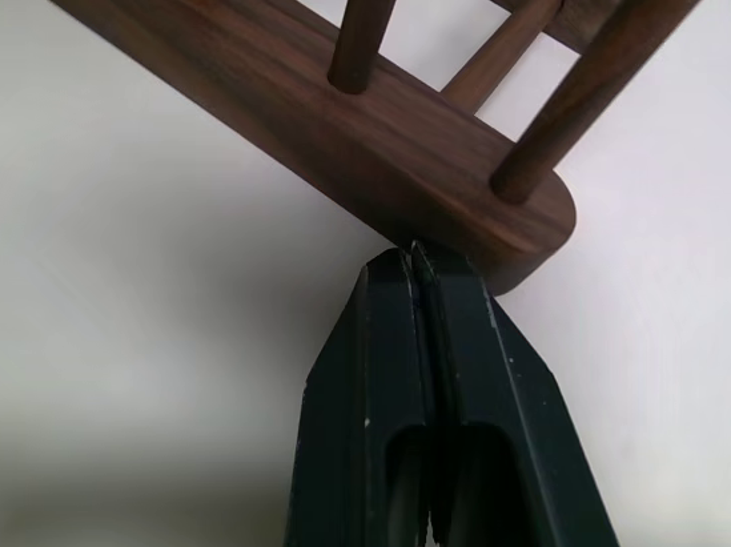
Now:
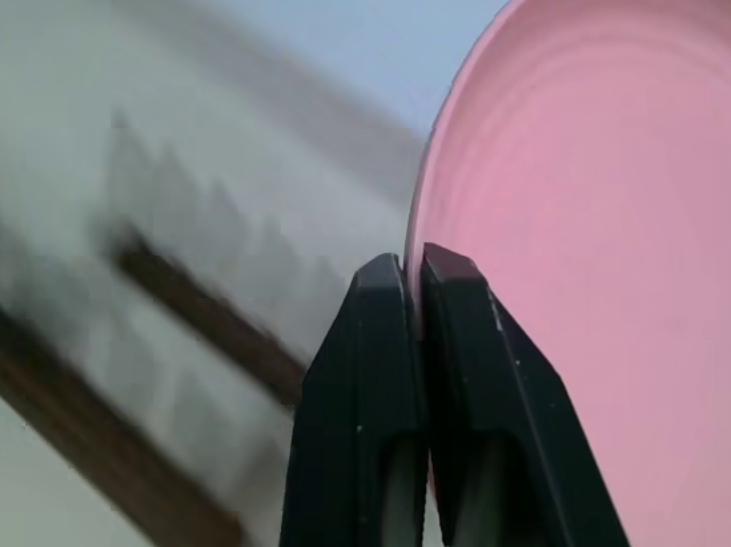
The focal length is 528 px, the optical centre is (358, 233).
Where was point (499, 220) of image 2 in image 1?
out of view
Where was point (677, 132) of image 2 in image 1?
out of view
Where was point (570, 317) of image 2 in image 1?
out of view
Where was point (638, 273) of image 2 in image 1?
out of view
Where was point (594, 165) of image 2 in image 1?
out of view
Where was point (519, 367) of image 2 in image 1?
on the gripper
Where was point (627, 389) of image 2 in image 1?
out of view
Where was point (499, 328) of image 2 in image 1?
on the gripper
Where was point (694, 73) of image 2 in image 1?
out of view
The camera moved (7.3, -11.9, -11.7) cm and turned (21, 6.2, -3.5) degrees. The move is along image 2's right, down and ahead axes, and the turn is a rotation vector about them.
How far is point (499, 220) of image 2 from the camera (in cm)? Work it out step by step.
In image 1: out of view, so can't triangulate
Estimated depth ≈ 12.3 cm
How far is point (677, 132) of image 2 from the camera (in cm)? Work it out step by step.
In image 1: out of view, so can't triangulate
Estimated depth ≈ 14.8 cm
